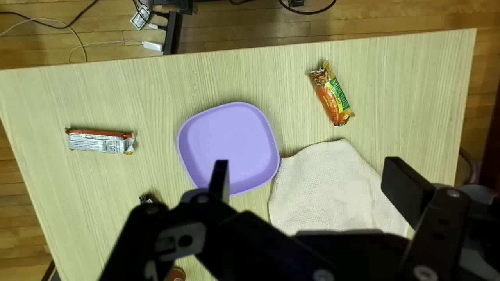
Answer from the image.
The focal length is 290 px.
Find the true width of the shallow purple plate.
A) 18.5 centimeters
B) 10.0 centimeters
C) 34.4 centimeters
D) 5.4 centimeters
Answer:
A
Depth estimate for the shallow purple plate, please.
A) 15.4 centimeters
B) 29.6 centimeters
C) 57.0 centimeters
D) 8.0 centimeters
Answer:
C
